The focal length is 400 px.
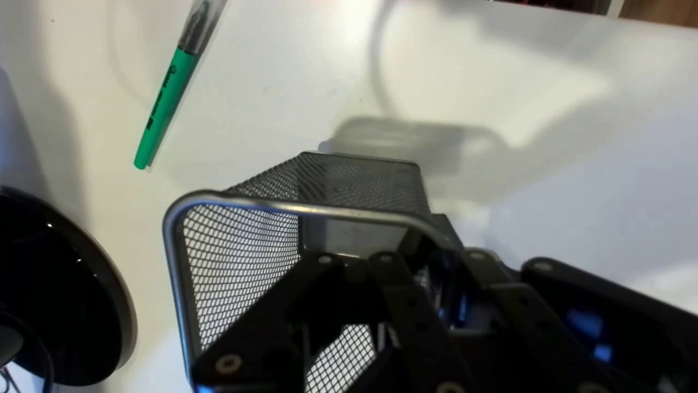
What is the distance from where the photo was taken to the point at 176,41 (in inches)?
9.34

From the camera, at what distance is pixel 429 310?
0.312 ft

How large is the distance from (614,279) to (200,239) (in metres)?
0.233

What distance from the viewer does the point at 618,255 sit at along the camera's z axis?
0.761 ft

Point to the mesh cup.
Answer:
[242, 256]

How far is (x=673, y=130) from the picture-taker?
201 mm

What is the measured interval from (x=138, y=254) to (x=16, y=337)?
12.2 cm

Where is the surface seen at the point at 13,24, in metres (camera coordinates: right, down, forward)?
(-0.216, -0.111, 0.257)

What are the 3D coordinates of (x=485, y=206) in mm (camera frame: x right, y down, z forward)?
(79, 4, 237)

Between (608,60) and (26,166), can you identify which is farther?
(26,166)

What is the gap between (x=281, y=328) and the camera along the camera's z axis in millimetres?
95

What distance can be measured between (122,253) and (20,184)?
0.094 meters

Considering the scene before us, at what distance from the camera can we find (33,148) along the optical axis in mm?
296

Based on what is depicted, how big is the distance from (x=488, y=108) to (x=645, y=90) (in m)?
0.073

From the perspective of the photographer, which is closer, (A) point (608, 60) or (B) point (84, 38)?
(A) point (608, 60)

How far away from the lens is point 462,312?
126 mm

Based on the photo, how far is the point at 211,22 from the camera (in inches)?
8.85

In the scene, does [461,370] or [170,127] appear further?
[170,127]
